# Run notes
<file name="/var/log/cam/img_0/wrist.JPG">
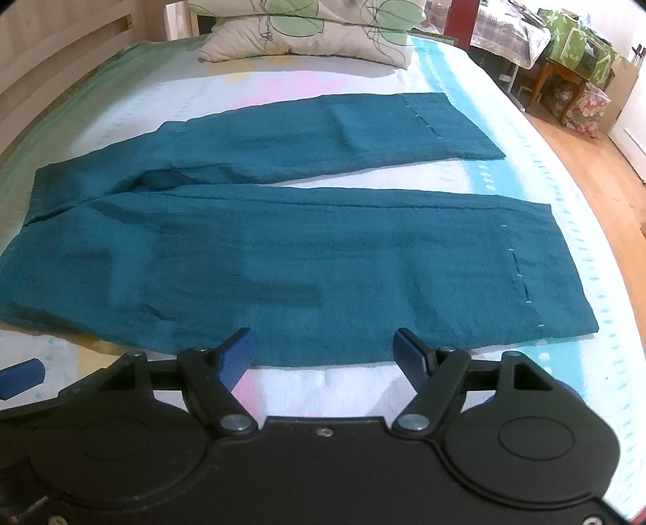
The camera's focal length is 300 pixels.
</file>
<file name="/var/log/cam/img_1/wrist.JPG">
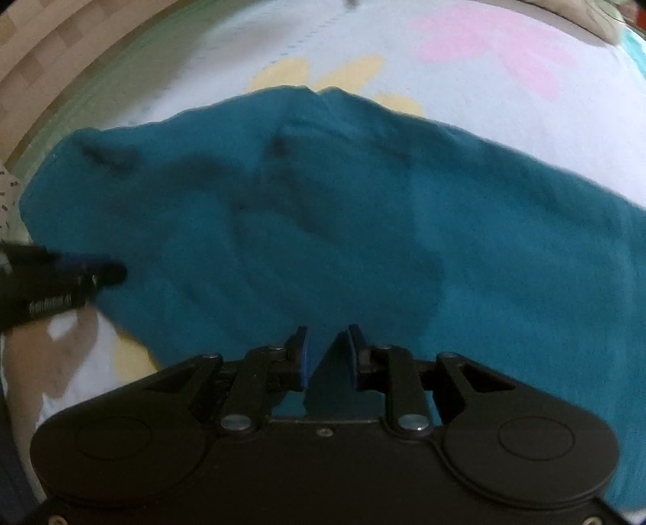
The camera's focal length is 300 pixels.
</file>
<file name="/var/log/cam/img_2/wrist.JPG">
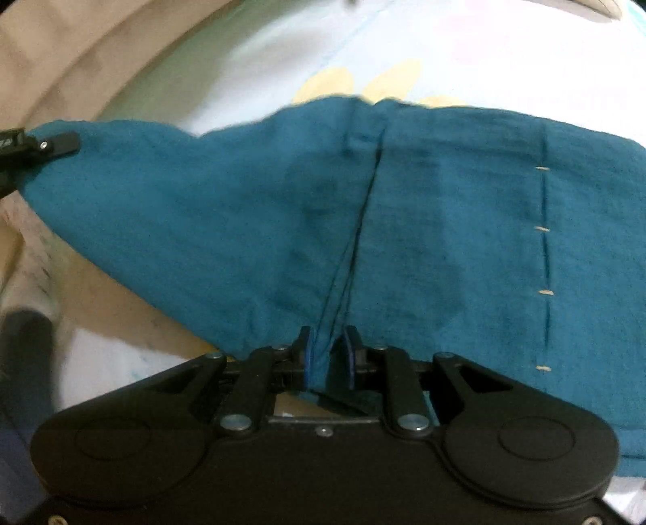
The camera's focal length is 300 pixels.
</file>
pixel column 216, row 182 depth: 18.2 cm
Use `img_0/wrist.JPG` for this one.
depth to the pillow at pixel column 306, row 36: 58.9 cm
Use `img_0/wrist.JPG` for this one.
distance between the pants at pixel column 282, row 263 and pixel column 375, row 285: 9.8 cm
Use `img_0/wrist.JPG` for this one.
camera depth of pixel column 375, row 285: 30.3 cm
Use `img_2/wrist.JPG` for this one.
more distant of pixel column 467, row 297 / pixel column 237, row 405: Pixel column 467, row 297
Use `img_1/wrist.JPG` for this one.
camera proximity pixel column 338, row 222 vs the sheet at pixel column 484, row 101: Pixel column 338, row 222
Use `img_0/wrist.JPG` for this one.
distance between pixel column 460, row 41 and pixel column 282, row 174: 102.4 cm
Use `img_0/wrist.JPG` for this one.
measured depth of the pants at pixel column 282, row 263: 31.1 cm
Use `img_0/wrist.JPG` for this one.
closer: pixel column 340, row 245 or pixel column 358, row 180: Pixel column 340, row 245
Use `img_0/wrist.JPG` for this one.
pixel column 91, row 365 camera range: 24.7 cm
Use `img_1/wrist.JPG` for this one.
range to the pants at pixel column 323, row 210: 16.8 cm
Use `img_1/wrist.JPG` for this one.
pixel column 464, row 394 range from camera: 6.6 cm
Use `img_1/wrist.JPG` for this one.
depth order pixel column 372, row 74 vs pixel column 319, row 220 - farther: Pixel column 372, row 74
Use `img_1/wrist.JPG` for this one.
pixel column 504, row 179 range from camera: 16.4 cm
